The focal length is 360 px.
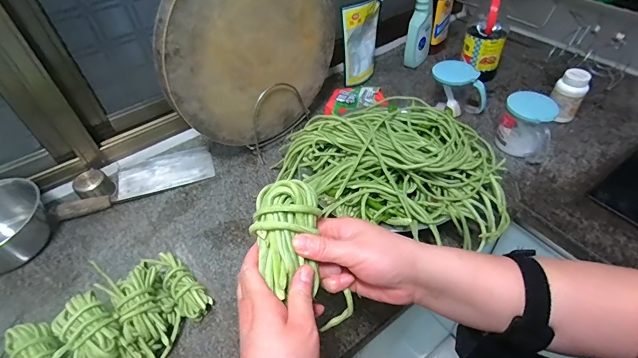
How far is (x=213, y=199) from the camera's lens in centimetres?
72.5

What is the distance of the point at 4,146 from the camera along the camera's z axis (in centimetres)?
68.0

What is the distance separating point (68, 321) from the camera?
478 millimetres

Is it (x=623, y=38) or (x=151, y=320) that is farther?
(x=623, y=38)

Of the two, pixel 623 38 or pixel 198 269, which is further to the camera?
pixel 623 38

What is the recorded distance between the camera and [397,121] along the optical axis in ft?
2.132

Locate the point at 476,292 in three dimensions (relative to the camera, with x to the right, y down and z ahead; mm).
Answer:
(135, 97, 306)

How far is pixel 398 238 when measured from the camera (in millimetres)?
317

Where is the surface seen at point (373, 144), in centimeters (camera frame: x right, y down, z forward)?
(9.3, -5.9, 61.1)

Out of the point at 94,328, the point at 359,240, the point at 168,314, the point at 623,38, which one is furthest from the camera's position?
the point at 623,38

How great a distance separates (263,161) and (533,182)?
21.73 inches

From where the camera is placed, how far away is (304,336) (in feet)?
0.885

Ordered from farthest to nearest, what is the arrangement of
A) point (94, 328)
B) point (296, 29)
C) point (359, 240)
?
1. point (296, 29)
2. point (94, 328)
3. point (359, 240)

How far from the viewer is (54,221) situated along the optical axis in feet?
2.312

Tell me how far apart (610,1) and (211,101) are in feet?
2.962

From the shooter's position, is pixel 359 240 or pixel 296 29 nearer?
pixel 359 240

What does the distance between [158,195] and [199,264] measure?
0.202 metres

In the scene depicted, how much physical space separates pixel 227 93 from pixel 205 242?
0.275 m

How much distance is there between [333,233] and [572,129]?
2.367ft

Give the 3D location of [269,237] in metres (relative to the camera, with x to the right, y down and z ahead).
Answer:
(-0.044, 0.051, 0.320)

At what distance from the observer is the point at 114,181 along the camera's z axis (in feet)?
2.523

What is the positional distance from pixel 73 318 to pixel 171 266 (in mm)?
139

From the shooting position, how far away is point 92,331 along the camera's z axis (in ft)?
1.537
